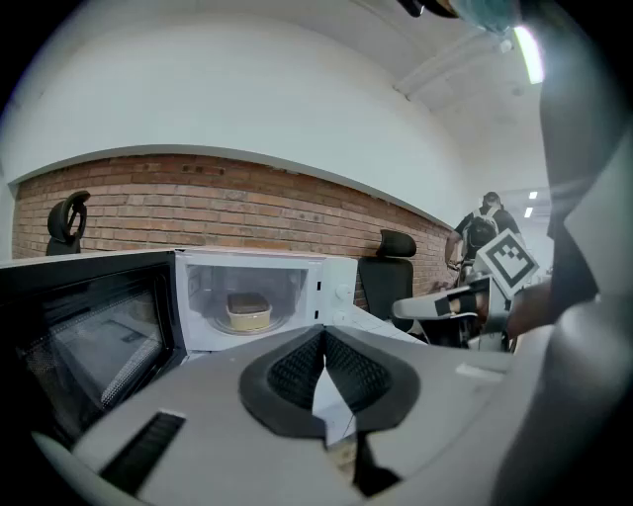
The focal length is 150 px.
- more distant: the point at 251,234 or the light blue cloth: Not visible
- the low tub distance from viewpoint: 13.3 in
